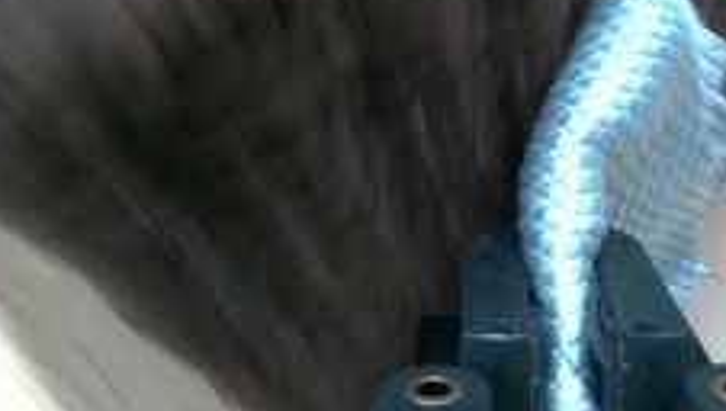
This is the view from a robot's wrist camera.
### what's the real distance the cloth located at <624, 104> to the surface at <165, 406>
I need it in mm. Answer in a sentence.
The estimated distance from the surface at <165, 406> to the cloth located at <624, 104> is 122mm.

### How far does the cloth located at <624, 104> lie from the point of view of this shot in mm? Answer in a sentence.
The distance from the camera to the cloth located at <624, 104> comes out to 99mm.

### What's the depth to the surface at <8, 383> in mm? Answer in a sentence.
From the lens, the surface at <8, 383> is about 179mm away.

